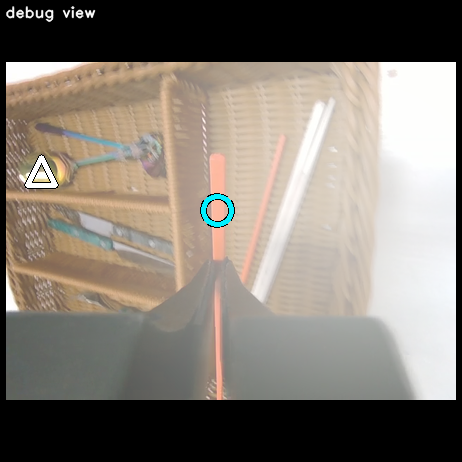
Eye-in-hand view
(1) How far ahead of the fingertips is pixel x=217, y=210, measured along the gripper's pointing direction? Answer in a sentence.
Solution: The approach-axis offset between the TCP and pixel x=217, y=210 is 0.8 cm.
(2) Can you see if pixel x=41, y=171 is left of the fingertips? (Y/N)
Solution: Y
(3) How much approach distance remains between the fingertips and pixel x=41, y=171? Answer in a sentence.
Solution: Moving straight along its axis, the tool tip reaches the level of pixel x=41, y=171 after 16.0 cm.
